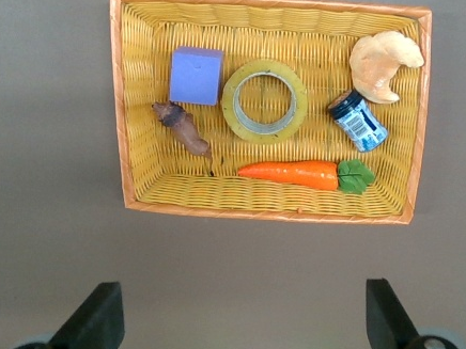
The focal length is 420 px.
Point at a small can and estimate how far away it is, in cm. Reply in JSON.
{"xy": [350, 110], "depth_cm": 53.8}
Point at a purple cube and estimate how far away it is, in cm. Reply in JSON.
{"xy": [196, 65], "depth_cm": 50.9}
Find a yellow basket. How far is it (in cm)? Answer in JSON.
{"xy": [309, 35], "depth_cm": 55.5}
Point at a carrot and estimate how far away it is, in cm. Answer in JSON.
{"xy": [314, 174], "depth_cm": 57.3}
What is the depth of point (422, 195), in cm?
60.9
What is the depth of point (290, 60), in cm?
56.3
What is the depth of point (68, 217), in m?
0.614
